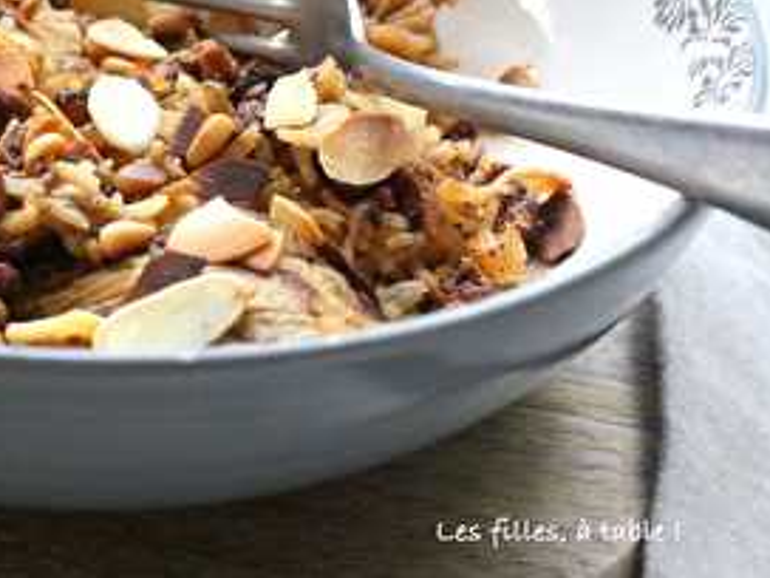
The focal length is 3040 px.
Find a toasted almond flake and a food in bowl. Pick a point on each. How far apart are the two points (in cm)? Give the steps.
Toasted almond flake: at (176, 315), depth: about 39.3 cm
Food in bowl: at (66, 160), depth: about 42.6 cm
Gap across the image: about 2.4 cm
Depth gap = 42.6 - 39.3 = 3.3 cm
Distance = sqrt(gap across the image^2 + depth gap^2) = sqrt(2.4^2 + 3.3^2) = 4.1 cm
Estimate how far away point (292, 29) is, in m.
0.469
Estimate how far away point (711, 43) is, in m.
0.442
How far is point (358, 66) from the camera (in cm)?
45.4
